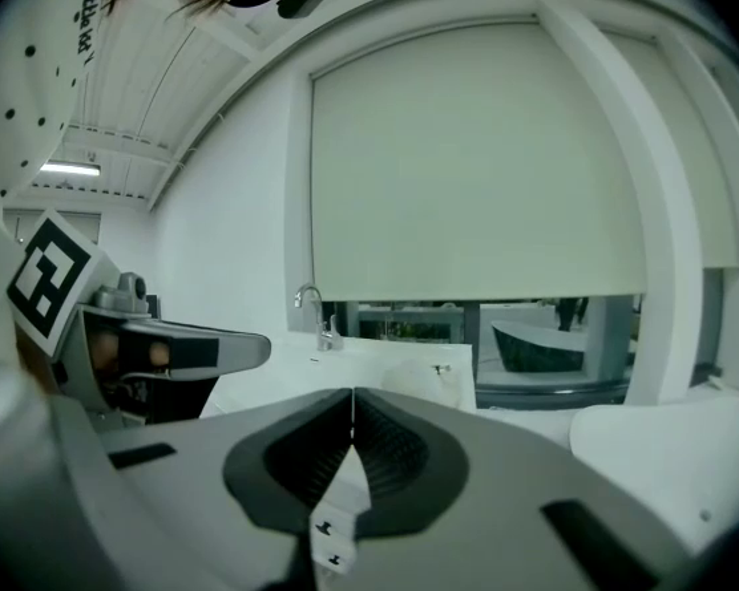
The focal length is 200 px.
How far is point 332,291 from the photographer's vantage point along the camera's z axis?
0.976m

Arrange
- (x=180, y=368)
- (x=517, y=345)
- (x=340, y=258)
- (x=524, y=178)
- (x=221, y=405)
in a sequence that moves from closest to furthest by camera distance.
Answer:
(x=180, y=368) < (x=221, y=405) < (x=524, y=178) < (x=340, y=258) < (x=517, y=345)

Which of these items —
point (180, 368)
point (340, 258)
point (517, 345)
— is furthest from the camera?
point (517, 345)

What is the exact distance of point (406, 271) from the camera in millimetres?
817

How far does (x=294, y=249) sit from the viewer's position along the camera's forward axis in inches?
36.57

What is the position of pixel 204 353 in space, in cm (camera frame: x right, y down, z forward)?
(-10.5, 3.9, 10.3)

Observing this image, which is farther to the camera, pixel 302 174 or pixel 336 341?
pixel 302 174

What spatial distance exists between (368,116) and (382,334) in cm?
141.7

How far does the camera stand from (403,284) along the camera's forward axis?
82.8 cm

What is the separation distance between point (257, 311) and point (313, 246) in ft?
1.516

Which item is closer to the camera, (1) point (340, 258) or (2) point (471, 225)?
(2) point (471, 225)

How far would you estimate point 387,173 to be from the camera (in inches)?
31.90

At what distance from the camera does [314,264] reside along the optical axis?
3.334 feet

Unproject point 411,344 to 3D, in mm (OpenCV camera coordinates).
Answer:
(139, 163, 654)

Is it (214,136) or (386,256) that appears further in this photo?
(214,136)

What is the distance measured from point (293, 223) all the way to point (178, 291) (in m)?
1.831

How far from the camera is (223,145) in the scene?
3.691 feet

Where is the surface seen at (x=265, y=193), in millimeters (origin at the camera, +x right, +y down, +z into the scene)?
(-549, -544, 913)

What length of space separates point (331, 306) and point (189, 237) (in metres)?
1.589

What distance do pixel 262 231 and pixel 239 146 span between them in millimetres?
771

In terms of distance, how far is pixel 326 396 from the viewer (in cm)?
9.4

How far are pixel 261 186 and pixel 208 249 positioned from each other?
0.739 m

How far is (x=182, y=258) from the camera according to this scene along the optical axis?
152.6cm
